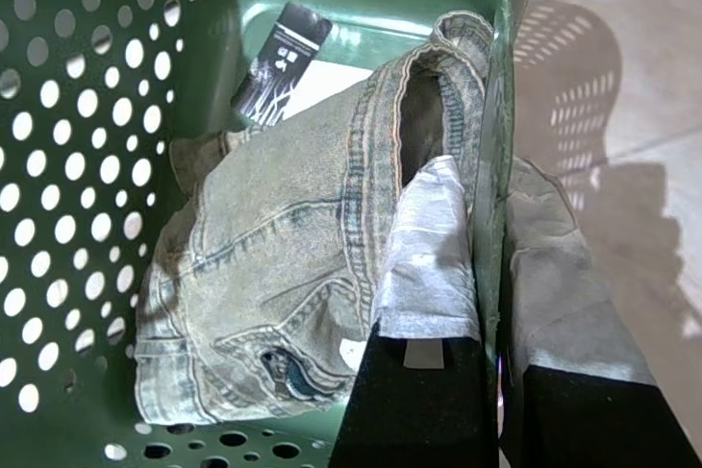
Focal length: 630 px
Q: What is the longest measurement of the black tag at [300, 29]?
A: Approximately 7.8 centimetres
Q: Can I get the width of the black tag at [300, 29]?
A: Approximately 3.0 centimetres
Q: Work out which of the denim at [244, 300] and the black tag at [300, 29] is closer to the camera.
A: The denim
